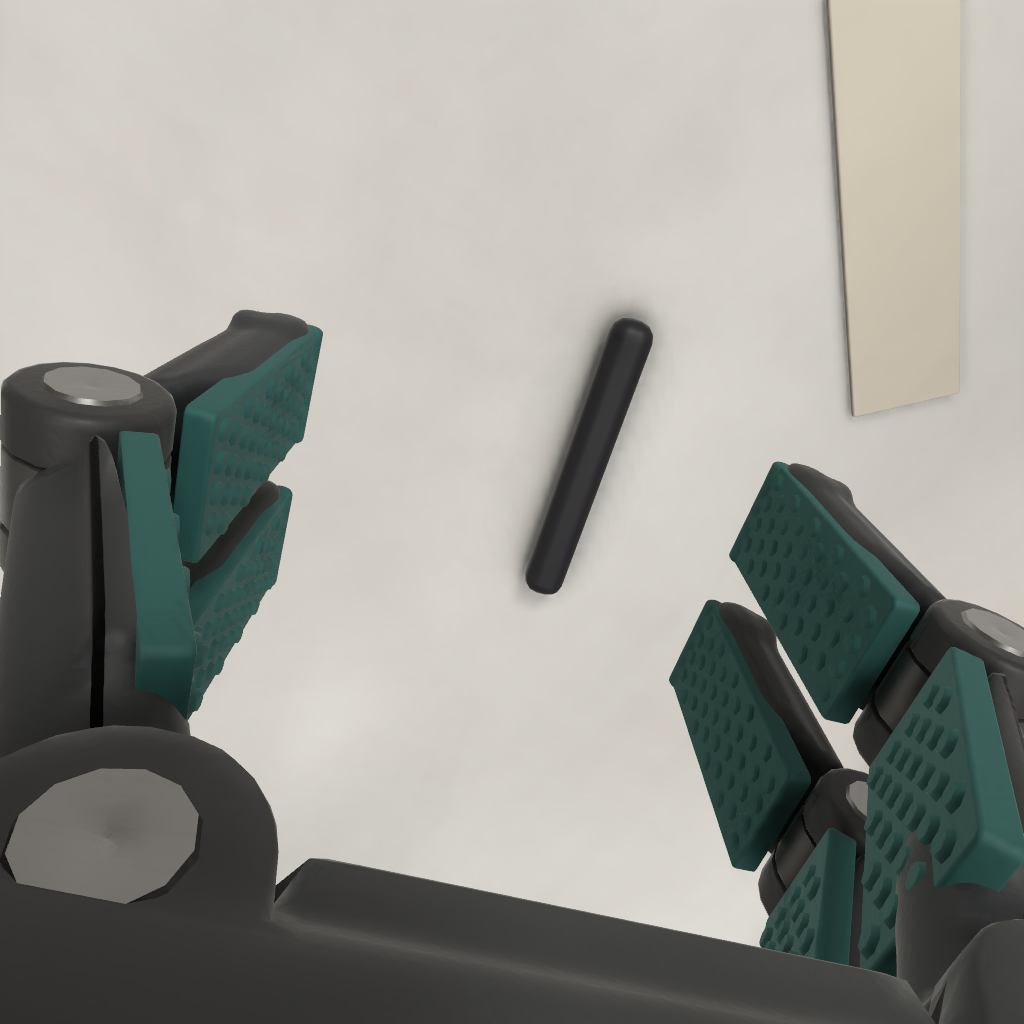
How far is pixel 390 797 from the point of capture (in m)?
0.423

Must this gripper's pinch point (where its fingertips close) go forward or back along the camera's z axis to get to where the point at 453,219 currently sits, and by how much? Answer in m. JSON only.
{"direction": "forward", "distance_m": 0.162}

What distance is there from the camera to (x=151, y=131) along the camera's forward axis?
0.278 meters

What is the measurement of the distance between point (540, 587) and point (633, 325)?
0.123 m

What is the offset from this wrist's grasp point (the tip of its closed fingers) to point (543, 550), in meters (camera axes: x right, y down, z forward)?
(0.014, 0.010, 0.209)

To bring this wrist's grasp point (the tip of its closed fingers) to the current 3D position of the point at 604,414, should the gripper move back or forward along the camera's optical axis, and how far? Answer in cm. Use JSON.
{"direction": "forward", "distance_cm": 18.0}

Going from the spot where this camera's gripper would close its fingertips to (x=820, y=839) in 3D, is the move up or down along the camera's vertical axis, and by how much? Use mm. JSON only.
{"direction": "down", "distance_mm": 37}

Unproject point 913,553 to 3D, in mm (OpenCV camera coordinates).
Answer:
(188, 19, 355)

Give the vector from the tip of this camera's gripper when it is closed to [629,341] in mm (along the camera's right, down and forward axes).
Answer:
(45, -73, 167)

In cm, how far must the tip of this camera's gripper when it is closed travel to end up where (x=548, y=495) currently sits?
21.4

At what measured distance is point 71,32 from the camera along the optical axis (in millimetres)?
265

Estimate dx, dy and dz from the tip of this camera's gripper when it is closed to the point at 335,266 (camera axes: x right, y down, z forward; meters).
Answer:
(-0.070, -0.104, 0.170)

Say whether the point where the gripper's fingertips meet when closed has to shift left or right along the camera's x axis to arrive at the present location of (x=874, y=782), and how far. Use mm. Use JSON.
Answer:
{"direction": "right", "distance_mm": 42}

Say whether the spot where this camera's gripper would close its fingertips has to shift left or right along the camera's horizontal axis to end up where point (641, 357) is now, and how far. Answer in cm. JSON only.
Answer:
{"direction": "right", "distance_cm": 5.1}

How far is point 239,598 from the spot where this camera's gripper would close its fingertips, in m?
0.045

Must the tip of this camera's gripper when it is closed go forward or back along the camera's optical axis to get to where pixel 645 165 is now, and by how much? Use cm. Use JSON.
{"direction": "forward", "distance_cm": 15.4}

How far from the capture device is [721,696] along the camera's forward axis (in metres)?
0.130

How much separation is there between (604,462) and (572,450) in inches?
0.57

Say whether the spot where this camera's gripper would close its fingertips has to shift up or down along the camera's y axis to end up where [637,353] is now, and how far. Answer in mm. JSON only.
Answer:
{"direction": "up", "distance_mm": 69}
